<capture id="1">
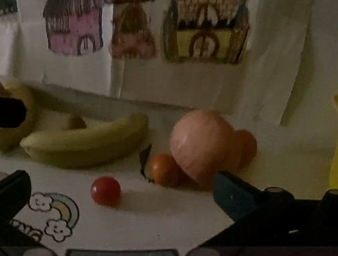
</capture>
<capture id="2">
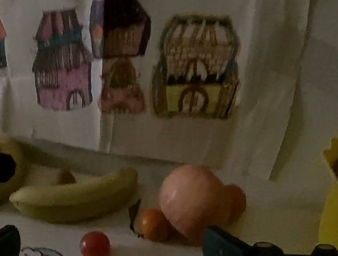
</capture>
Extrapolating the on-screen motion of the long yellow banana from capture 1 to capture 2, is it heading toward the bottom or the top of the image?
the bottom
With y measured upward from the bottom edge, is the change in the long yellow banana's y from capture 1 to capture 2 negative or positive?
negative
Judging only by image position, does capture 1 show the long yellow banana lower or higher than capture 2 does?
higher
